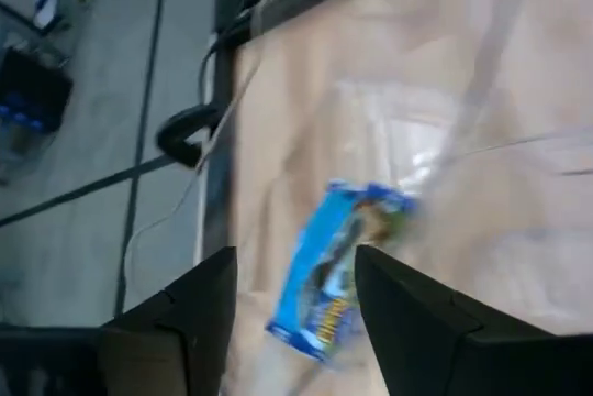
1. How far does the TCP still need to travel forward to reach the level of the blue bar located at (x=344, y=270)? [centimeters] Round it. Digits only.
12
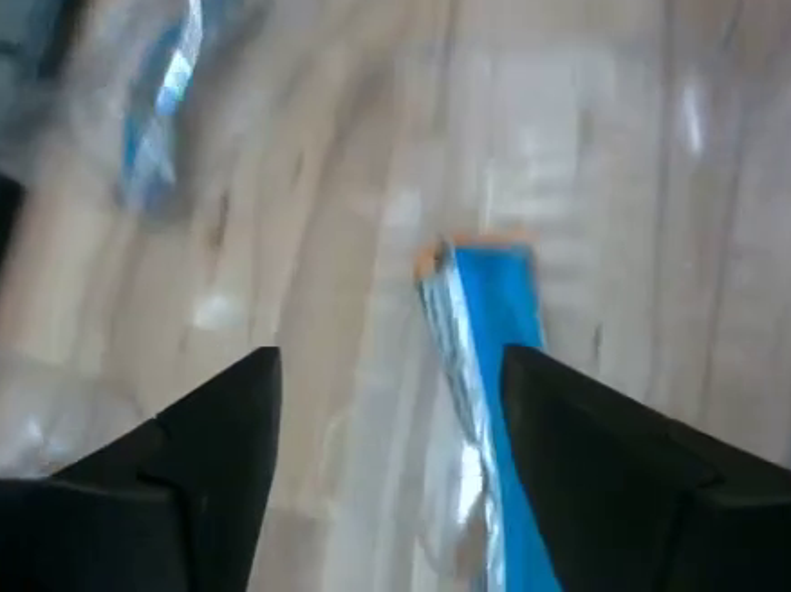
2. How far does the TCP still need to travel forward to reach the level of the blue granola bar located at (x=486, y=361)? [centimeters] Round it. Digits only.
7
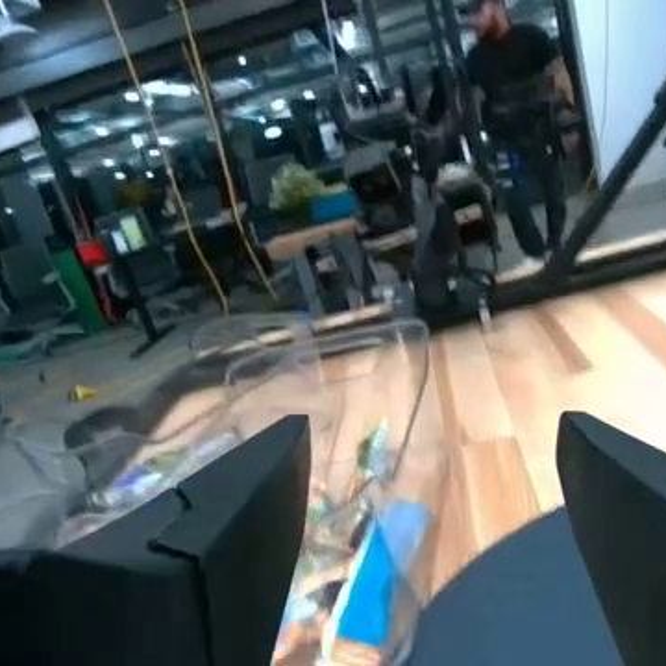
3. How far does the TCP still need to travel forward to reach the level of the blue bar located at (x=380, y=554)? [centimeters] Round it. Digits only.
19
